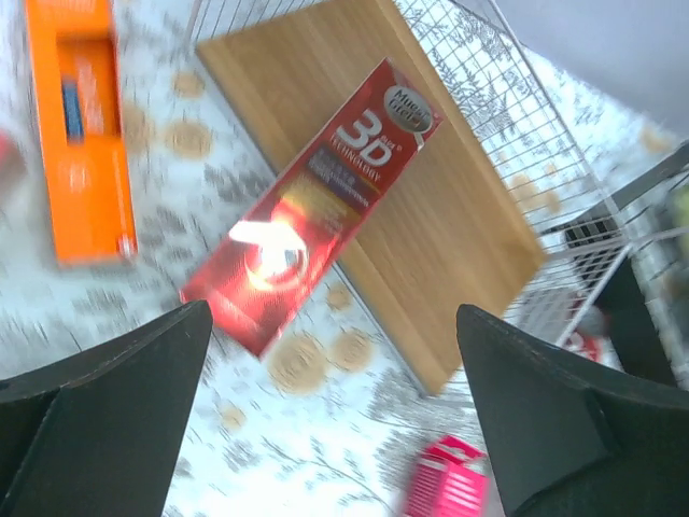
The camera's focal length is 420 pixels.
Should you shift left or right to be lined up with the pink box at x=446, y=489?
Answer: right
Which side of the fingers is the orange box at x=72, y=45 on, and how far over, in metres?
Answer: left 0.137 m
